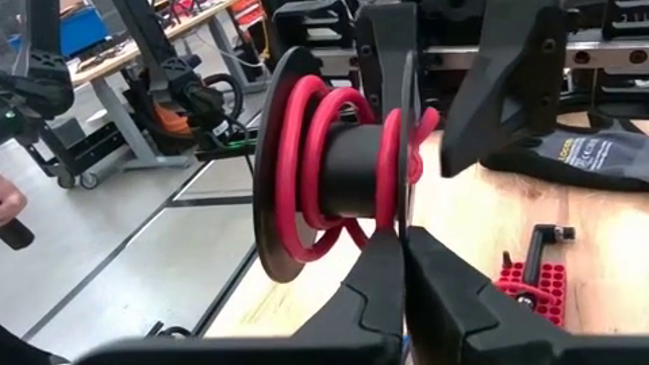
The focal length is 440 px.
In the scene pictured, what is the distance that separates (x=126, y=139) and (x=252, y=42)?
1.305m

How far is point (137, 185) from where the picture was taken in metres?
3.091

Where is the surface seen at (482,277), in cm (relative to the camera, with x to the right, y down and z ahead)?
(2.7, 1.6, 7.4)

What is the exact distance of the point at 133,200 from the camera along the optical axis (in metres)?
2.903

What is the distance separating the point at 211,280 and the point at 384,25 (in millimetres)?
1820

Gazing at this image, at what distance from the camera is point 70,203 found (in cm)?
325.6

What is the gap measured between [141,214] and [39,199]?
1445 mm

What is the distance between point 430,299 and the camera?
75mm

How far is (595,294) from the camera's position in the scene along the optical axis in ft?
0.985

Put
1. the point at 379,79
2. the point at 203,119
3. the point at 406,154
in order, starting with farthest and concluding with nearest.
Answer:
the point at 203,119 > the point at 379,79 > the point at 406,154

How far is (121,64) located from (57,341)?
164.1 cm

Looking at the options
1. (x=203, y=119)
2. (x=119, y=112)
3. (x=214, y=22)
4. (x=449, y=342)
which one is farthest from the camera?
(x=214, y=22)

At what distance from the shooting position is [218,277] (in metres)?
1.858

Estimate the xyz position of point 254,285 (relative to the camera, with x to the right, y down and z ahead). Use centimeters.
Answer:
(-7.0, 10.5, 45.5)

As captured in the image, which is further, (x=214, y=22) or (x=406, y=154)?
(x=214, y=22)

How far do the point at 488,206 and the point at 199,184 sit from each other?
2.490 metres

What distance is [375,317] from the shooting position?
6.3 cm

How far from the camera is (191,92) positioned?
724mm

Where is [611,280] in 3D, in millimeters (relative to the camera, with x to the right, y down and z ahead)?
(209, 71, 303)

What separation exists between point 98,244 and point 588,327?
2699 millimetres

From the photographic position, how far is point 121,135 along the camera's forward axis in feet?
11.405

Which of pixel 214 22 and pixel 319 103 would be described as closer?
pixel 319 103

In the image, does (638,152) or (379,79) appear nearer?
(379,79)
